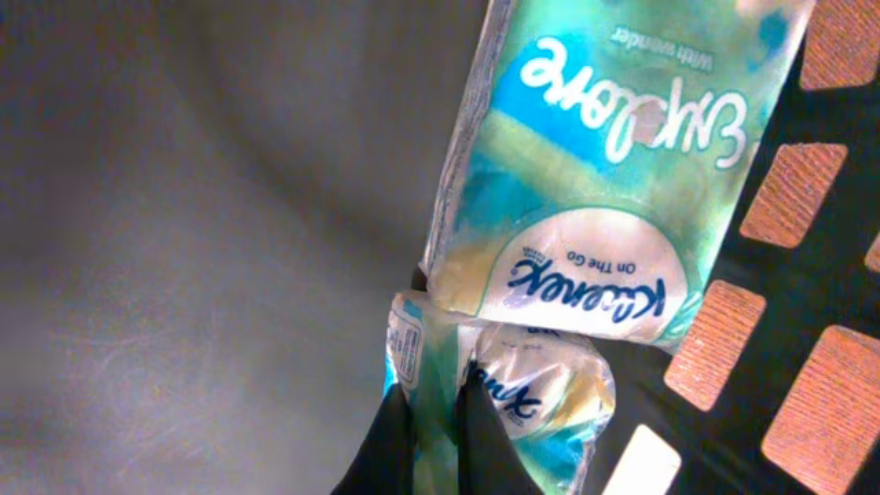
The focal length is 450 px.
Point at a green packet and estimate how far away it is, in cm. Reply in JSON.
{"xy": [622, 94], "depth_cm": 7.8}
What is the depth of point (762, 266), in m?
0.159
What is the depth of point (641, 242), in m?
0.087
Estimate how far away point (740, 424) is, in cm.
17.4
